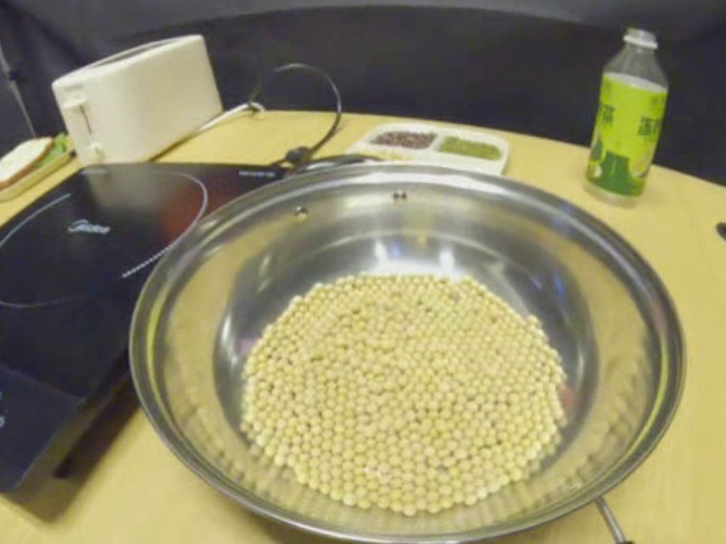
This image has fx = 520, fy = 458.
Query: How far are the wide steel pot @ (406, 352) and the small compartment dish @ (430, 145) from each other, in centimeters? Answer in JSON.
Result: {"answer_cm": 35.3}
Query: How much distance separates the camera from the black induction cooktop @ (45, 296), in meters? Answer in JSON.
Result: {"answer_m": 0.314}
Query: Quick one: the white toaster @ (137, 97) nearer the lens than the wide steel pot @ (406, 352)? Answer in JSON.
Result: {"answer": false}
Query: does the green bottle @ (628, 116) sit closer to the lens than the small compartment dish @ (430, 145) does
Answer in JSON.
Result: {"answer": true}
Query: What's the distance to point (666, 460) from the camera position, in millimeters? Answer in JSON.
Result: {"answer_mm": 244}
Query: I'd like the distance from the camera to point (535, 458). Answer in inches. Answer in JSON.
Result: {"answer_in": 9.3}
